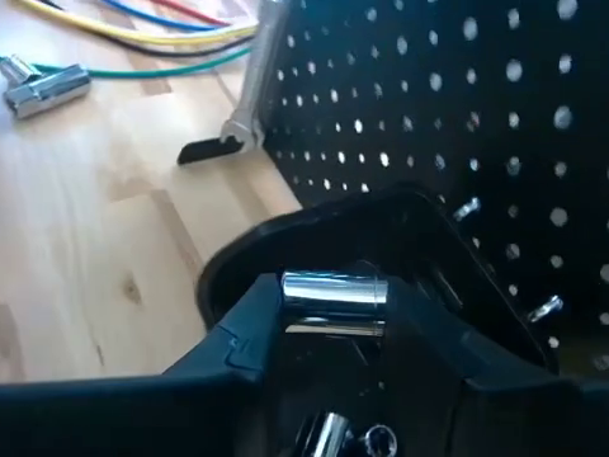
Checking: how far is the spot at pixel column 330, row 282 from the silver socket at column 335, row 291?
Just about 0.1 inches.
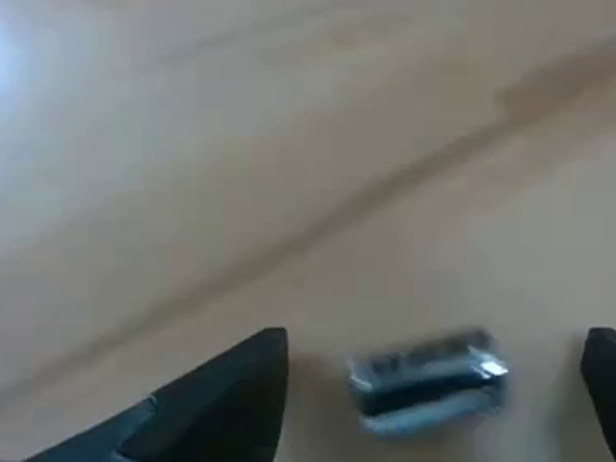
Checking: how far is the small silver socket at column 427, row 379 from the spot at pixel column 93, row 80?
Just about 4.0 inches.
